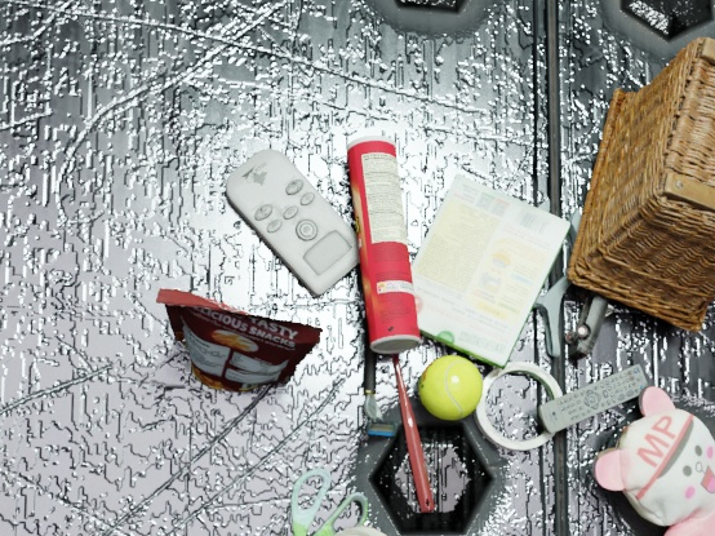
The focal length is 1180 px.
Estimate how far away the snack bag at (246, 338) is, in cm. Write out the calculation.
Edges: (156, 298), (318, 342)
True size parallel to the image plane ≈ 15.2 cm
Size in pixels = sqrt((318 - 156)^2 + (342 - 298)^2) = 168 px
Distance = focal length * true size / size in pixels = 1180 * 15.2 / 168 = 106.8 cm
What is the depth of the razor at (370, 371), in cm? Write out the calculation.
Edges: (365, 324), (394, 432)
True size parallel to the image plane ≈ 11.3 cm
Size in pixels = sqrt((394 - 365)^2 + (432 - 324)^2) = 112 px
Distance = focal length * true size / size in pixels = 1180 * 11.3 / 112 = 119.1 cm
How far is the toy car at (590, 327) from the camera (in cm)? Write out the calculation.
Edges: (602, 296), (571, 359)
True size parallel to the image plane ≈ 7.4 cm
Size in pixels = sqrt((602 - 571)^2 + (359 - 296)^2) = 70 px
Distance = focal length * true size / size in pixels = 1180 * 7.4 / 70 = 124.7 cm
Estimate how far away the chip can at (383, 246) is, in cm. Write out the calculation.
Edges: (370, 138), (396, 353)
True size parallel to the image plane ≈ 21.8 cm
Size in pixels = sqrt((396 - 370)^2 + (353 - 138)^2) = 217 px
Distance = focal length * true size / size in pixels = 1180 * 21.8 / 217 = 118.5 cm
